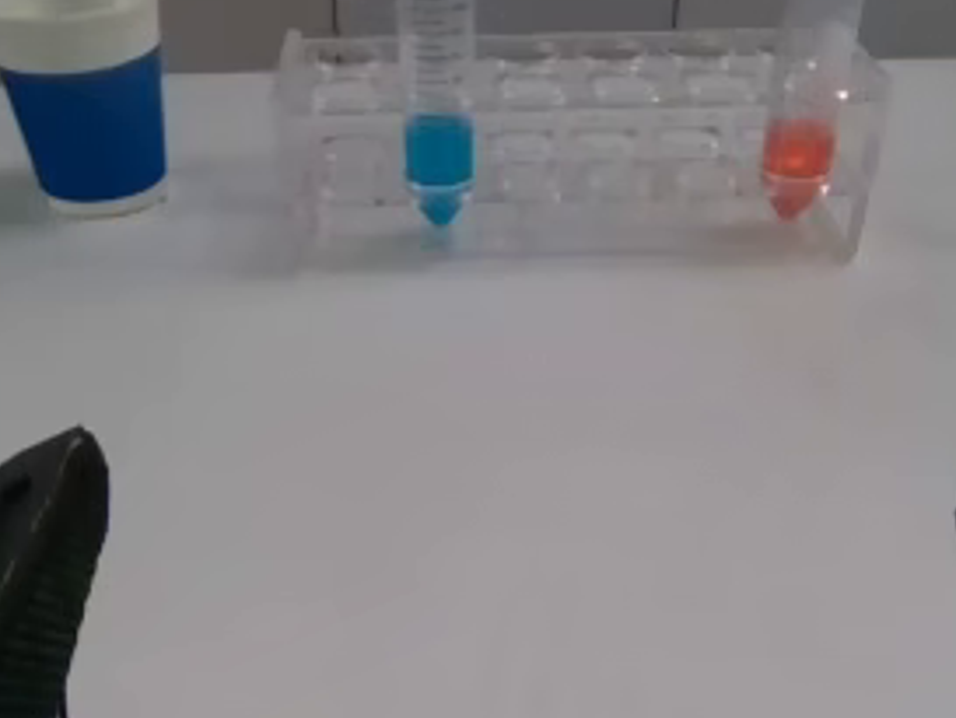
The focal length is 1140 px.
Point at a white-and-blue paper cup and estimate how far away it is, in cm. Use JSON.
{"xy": [110, 155], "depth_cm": 49.7}
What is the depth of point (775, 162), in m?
0.454
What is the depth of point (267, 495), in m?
0.359
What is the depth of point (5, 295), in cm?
46.4
